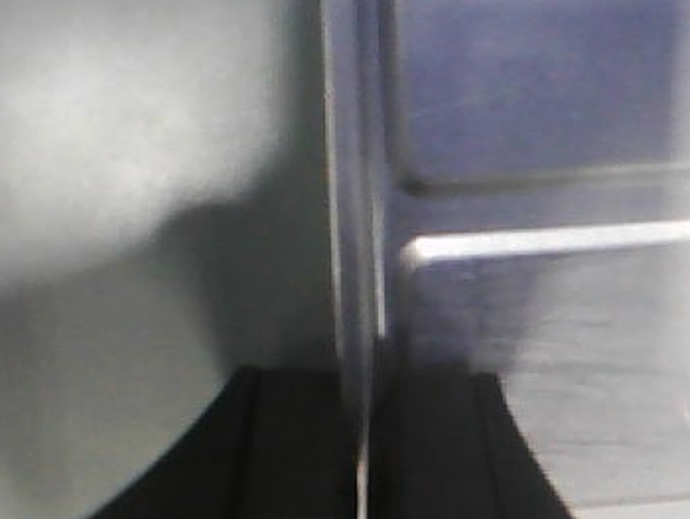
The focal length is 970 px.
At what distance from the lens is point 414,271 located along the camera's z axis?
0.403 ft

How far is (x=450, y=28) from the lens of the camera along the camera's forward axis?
0.117m

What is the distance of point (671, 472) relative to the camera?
137 millimetres

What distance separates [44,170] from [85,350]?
2.4cm

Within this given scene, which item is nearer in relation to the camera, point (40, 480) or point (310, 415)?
point (310, 415)

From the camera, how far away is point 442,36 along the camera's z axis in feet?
0.386

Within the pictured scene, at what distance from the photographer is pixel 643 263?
127mm

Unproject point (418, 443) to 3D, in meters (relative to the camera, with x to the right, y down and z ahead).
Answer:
(0.008, 0.019, 0.100)

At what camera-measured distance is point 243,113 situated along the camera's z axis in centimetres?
12.0

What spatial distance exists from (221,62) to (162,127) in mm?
11

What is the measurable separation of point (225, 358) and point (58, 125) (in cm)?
3.6

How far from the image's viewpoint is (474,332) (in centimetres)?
12.9

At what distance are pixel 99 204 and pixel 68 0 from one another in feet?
0.082

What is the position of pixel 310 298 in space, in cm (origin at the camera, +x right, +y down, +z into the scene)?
(-0.4, 0.5, 12.6)

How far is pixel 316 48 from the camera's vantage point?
0.388ft

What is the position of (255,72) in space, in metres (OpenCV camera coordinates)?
(-0.011, -0.023, 0.119)

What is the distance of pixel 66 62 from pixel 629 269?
7.6 centimetres

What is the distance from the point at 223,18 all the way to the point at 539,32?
0.038 meters

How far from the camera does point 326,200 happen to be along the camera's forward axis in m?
0.124
